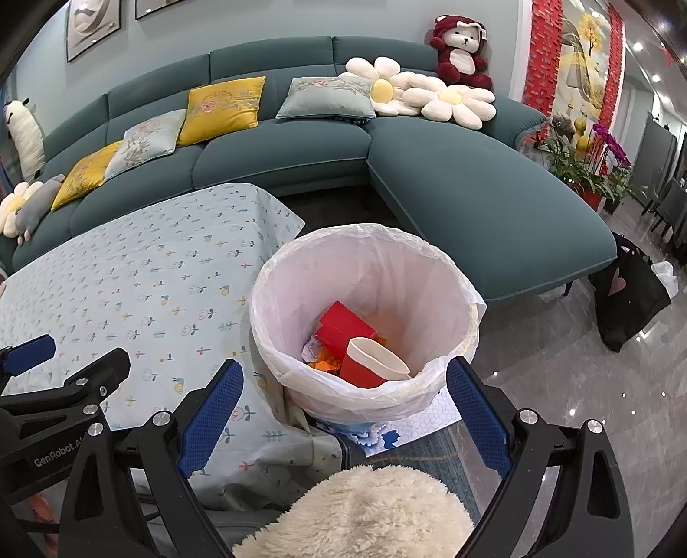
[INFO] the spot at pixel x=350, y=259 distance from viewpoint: 39.0 cm
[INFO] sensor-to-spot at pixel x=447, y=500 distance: 11.7 cm
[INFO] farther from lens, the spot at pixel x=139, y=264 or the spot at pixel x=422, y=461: the spot at pixel x=422, y=461
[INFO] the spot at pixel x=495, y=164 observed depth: 72.9 cm
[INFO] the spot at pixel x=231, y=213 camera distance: 45.0 cm
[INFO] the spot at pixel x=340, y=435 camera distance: 27.5 cm
